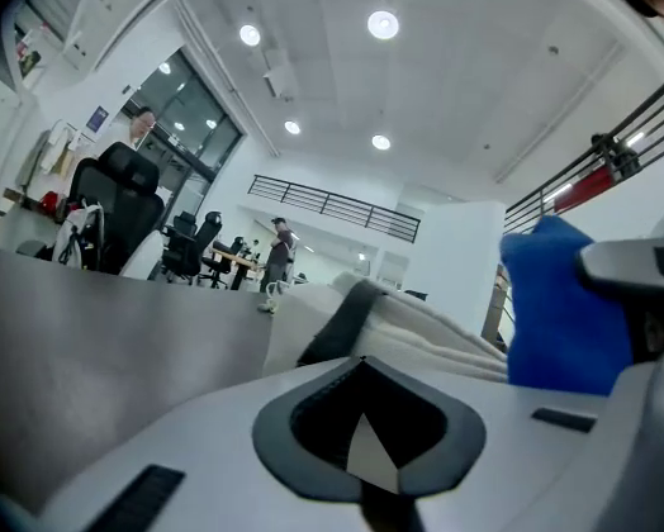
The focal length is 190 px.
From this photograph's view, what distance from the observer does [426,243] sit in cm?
332.2

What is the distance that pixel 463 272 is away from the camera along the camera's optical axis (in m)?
1.539

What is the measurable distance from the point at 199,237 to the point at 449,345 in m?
2.627

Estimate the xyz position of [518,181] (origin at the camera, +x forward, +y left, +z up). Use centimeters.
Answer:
(391.5, -565.0, 265.0)

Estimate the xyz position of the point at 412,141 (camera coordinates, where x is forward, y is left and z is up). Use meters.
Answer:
(4.866, -2.357, 3.856)

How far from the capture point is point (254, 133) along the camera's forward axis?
5626 millimetres

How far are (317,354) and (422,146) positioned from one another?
21.826 feet

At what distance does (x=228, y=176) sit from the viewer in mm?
5522

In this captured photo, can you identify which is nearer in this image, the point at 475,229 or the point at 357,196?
the point at 475,229

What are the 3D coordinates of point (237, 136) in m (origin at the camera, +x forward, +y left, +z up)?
(5.426, 3.260, 4.266)

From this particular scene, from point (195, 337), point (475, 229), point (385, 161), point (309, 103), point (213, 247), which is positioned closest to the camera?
point (195, 337)

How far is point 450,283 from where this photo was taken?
5.697ft

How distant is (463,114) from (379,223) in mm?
3873

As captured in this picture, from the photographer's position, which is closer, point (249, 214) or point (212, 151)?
point (212, 151)

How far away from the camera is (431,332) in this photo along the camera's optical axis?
14.3cm

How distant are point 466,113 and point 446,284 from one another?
4.781 meters

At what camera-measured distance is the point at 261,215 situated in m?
6.548

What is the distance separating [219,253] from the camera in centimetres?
288.6

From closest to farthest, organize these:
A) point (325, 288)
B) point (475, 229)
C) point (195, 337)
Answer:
1. point (325, 288)
2. point (195, 337)
3. point (475, 229)

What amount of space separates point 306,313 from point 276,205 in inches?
261.75

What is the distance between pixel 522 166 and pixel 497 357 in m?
6.790

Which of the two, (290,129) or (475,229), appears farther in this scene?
(290,129)

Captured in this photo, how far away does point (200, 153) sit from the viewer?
182.05 inches
